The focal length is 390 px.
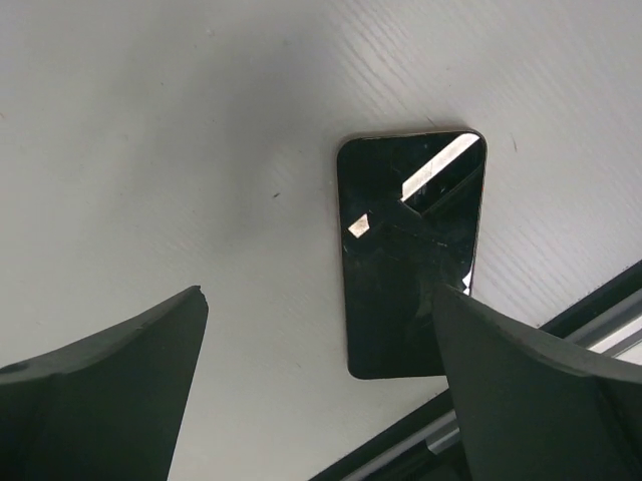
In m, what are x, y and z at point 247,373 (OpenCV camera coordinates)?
(-0.051, 0.087, 0.268)

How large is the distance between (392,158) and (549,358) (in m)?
0.138

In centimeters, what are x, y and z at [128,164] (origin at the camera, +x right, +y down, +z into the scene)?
(-10.3, -4.3, 20.8)

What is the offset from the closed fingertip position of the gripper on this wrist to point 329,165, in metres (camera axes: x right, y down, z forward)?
(0.005, -0.060, 0.059)

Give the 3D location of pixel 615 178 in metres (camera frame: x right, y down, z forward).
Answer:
(0.160, -0.037, 0.211)

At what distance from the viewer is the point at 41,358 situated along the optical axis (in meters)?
0.078

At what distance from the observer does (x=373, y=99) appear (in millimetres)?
194

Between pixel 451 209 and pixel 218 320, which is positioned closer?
pixel 451 209

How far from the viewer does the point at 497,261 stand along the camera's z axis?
232 millimetres

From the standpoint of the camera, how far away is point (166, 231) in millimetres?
224

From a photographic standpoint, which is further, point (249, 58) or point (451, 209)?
point (451, 209)

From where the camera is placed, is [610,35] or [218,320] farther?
[218,320]

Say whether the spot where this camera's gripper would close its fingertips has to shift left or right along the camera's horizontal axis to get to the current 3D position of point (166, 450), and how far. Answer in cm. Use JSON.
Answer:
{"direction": "left", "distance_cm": 4.3}

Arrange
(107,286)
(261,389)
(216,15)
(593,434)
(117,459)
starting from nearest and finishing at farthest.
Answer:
(593,434) → (117,459) → (216,15) → (107,286) → (261,389)

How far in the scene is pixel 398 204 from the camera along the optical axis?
0.209m

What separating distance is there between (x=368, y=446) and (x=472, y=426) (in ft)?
0.714

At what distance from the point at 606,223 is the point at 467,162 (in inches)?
3.81

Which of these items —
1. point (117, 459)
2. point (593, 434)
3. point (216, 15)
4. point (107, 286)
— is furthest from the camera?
point (107, 286)

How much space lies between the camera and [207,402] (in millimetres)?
279

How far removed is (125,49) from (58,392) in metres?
0.175

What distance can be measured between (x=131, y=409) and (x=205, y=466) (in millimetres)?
261

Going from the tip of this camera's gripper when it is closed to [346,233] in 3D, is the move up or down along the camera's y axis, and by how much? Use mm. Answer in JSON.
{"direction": "up", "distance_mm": 24}

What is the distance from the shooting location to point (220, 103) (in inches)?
7.67

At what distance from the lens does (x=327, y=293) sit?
241 millimetres

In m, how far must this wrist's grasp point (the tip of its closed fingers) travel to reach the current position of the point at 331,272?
0.086

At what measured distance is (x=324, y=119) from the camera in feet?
0.651

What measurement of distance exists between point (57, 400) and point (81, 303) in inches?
8.16
